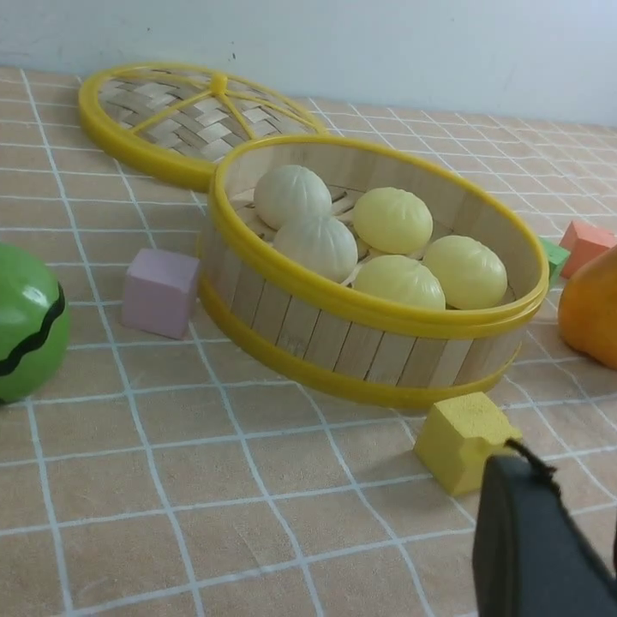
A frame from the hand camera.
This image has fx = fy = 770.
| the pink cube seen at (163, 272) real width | 0.039 meters |
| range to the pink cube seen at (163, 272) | 0.426 meters |
